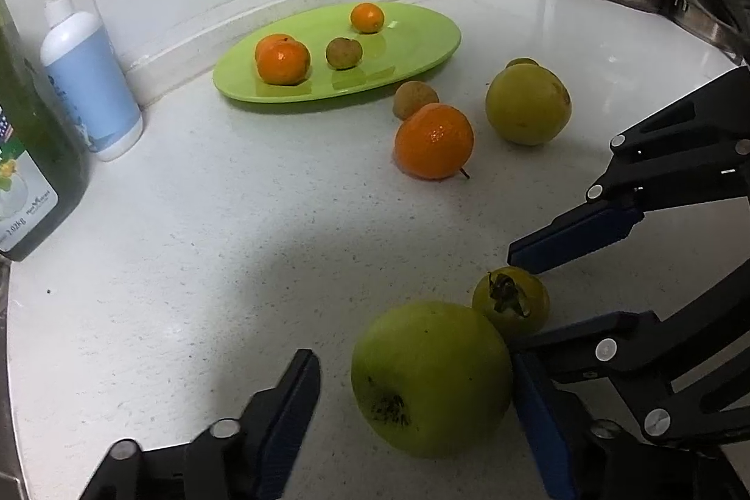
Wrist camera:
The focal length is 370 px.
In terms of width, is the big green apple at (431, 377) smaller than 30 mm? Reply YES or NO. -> NO
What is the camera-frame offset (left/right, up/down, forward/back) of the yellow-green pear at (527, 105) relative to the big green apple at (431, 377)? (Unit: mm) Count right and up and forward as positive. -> +57, +114, +90
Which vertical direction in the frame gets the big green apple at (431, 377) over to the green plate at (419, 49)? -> up
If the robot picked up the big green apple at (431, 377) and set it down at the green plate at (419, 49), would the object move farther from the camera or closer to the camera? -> farther
